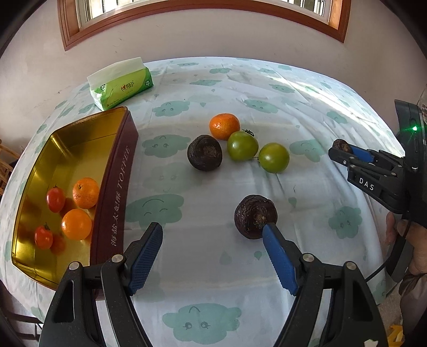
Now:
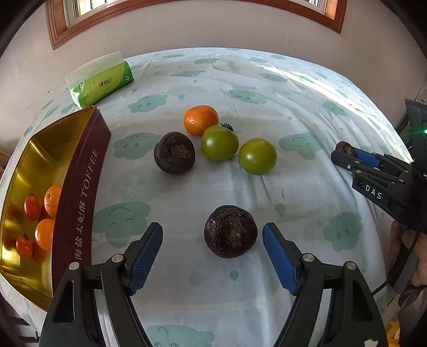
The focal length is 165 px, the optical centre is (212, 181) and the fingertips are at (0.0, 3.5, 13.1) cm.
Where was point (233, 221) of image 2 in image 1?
[260, 206]
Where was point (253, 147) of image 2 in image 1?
[271, 150]
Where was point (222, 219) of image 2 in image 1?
[251, 204]
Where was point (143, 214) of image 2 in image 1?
[177, 204]
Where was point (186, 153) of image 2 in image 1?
[215, 153]
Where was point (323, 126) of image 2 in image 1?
[327, 133]
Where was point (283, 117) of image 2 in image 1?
[292, 126]
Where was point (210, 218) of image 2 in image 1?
[240, 204]
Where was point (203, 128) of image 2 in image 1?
[228, 133]
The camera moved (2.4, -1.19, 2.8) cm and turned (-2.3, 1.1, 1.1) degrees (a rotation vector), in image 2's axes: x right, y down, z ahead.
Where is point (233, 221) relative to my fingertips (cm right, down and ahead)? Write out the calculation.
Same point in image 1: (260, 206)
Lens distortion: small
Corrected for the turn = (260, 206) rotated by (2.3, -1.1, -1.1) degrees = (257, 198)
Shift in x = 257 - 233 = 24 px
Pixels from centre = 257 - 212 = 45 px
Depth = (focal length × move right - pixels from centre × move ahead) / shift = (165 × 2.4 - 45 × 2.8) / 24 = (396 - 126) / 24 = 270 / 24 = 11.2 cm
Right of the camera = (x - centre x) × depth / focal length = (233 - 212) × 11.2 / 165 = 1.4 cm
Down from the camera = (y - centre y) × depth / focal length = (221 - 181) × 11.2 / 165 = 2.7 cm
Offset = (right, down, depth) - fingertips = (1.4, 2.7, 11.2) - (0.0, 3.5, 13.1) = (1.4, -0.8, -1.9) cm
Would the fingertips close on that exact spot? maybe
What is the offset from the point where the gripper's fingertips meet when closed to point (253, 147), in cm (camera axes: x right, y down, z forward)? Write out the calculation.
Same point in image 1: (271, 150)
Lens distortion: too large to triangulate
Estimated depth ≈ 14.2 cm
Right of the camera ≈ 3.7 cm
Down from the camera ≈ -3.0 cm
Offset = (right, down, depth) - fingertips = (3.7, -3.0, 14.2) - (0.0, 3.5, 13.1) = (3.7, -6.5, 1.1) cm
Would the fingertips close on that exact spot? no
